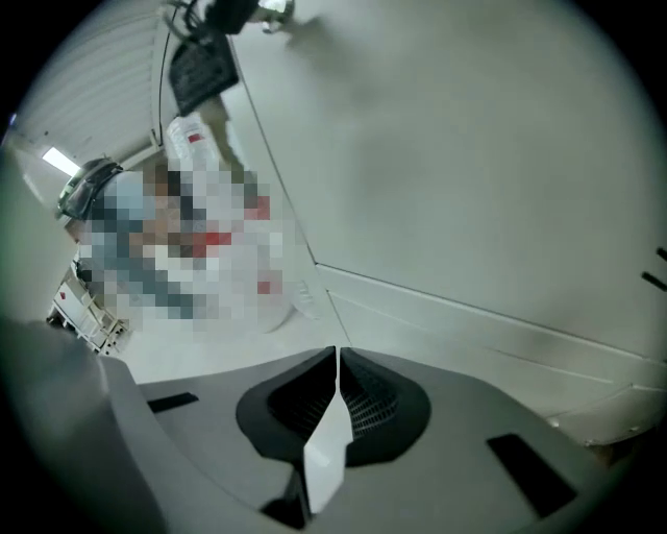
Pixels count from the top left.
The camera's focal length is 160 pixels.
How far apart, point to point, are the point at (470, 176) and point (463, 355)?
The distance is about 12.7 centimeters.
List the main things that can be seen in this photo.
Keys, a pale panel, gripper jaws, a ceiling light, a pixelated area
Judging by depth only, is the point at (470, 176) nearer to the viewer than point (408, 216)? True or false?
True.
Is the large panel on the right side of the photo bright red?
No, it's pale grey or off-white.
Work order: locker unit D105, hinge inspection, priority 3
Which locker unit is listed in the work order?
D105
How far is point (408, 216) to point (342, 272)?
Somewhere around 7.2 centimeters.
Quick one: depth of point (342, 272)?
About 12.7 centimeters.
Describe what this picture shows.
A fisheye view over a grey gripper with black jaw pads shows a large pale panel with keys hanging near its top, and a pixelated area in the room to the left.
